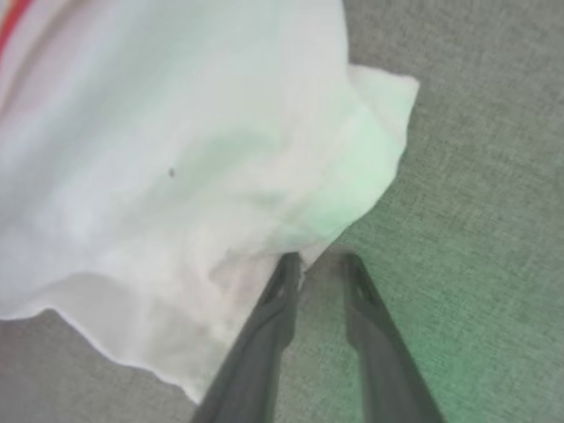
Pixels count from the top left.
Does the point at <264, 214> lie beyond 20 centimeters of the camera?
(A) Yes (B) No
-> B
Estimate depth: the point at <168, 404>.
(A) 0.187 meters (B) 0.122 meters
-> B
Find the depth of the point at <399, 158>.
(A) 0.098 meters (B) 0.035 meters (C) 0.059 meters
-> A
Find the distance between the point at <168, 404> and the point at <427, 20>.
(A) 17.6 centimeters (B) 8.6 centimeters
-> A
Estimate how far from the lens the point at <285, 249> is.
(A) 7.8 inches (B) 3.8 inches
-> B
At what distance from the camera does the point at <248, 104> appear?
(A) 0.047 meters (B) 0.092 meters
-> B
